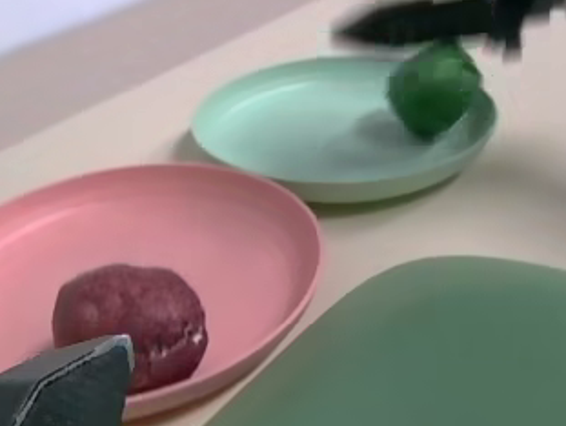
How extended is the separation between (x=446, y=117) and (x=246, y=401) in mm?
261

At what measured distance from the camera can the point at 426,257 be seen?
0.362m

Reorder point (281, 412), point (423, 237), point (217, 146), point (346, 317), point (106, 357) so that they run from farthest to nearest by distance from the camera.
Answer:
point (217, 146) > point (423, 237) > point (346, 317) > point (281, 412) > point (106, 357)

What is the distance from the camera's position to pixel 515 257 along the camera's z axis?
356 mm

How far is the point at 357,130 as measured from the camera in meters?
0.502

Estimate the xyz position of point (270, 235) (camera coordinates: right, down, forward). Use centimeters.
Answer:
(-0.7, 1.3, 38.3)

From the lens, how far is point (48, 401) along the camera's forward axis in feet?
0.245

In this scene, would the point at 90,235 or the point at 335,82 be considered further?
the point at 335,82

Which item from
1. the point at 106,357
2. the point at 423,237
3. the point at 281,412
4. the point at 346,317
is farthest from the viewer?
the point at 423,237

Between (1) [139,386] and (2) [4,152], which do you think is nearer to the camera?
(1) [139,386]

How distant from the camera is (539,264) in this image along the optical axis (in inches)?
13.61

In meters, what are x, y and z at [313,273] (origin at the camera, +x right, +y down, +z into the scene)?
(0.014, 0.029, 0.332)

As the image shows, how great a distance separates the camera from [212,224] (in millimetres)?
403

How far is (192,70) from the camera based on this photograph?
2.172 feet

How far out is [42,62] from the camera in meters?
0.725

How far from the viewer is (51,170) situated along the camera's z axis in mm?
504

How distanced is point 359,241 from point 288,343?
3.58 inches

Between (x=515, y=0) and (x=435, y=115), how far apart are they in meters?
0.120

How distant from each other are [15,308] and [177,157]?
0.593 ft

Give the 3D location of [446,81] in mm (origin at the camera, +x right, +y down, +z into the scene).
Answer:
(104, -83, 463)

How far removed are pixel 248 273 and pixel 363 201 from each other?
8.7 centimetres

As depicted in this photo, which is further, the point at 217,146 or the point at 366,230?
the point at 217,146
